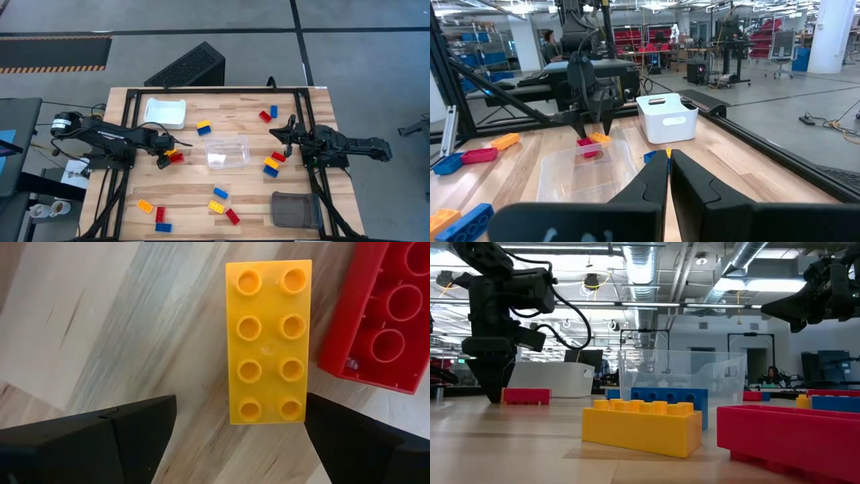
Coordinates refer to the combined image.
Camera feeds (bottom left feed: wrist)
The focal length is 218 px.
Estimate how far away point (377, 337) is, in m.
0.089
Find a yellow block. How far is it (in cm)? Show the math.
Pixel: (269, 343)
Edges: (268, 261), (268, 423)
Size in pixels = 423 − 261 = 162 px
Real size ≈ 6.0 cm
Distance from the camera = focal length × real size / size in pixels = 218 × 6.0 / 162 = 8.1 cm
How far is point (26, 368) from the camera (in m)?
0.103
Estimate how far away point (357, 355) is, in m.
0.090
